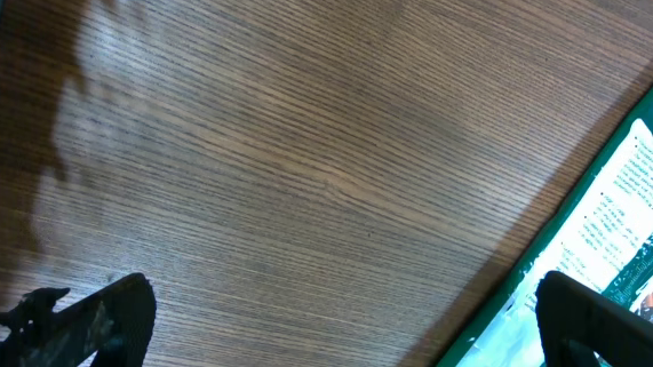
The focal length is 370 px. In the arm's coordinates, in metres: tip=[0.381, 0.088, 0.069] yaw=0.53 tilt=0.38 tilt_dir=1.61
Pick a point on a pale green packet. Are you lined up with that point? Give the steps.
Pale green packet: pixel (639, 188)
Spot straight below the gripper: (314, 212)
Offset right in the image: about 0.178 m
Offset up in the image: about 0.007 m
Image right, in the arm's axes = (cos(yaw), sin(yaw)) = (cos(0.53), sin(0.53)) = (0.863, 0.506)
Image up, in the arm's axes = (-sin(yaw), cos(yaw)) = (-0.506, 0.863)
Move = offset right * image right + offset up * image up = 0.178 * (0.863, 0.506) + 0.007 * (-0.506, 0.863) = (0.150, 0.096) m
Goal = tip + move = (0.381, 0.088) + (0.150, 0.096) = (0.531, 0.184) m
Length of the move = sqrt(0.150^2 + 0.096^2) = 0.178 m
Lined up (within 0.02 m)? 0.178 >= 0.02, so no
